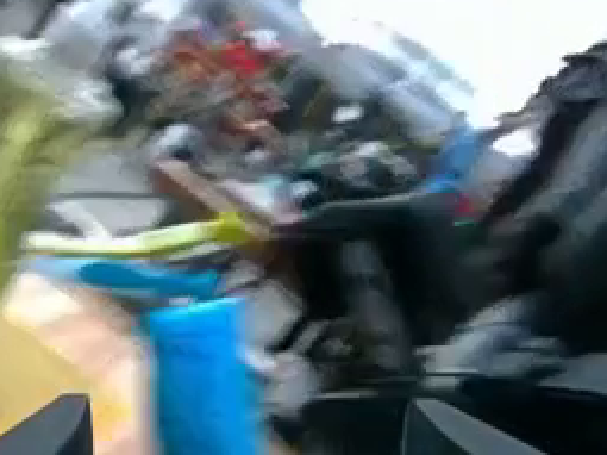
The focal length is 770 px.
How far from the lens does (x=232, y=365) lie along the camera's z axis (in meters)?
0.218

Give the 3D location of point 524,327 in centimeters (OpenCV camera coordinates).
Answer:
(7.9, 3.7, 29.3)

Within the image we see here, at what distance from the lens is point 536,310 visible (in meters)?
0.294

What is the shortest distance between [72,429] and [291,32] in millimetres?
4301

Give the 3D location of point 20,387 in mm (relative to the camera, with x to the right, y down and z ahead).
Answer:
(-168, 94, 433)

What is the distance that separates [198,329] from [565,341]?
14.4 centimetres

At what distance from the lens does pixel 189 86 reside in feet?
13.554

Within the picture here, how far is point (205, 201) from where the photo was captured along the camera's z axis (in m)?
2.003

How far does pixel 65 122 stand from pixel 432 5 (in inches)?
160.31

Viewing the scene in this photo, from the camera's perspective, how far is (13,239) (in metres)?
0.384

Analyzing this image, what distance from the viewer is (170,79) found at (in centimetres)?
413.9

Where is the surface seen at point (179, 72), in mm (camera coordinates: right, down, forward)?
(-668, -817, 4143)

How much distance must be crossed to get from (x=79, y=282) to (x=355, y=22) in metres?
3.883

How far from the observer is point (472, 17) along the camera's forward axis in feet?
13.761

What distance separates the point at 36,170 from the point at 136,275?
7.54 inches

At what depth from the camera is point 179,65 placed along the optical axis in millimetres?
4149

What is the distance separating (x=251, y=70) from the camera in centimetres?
411.6
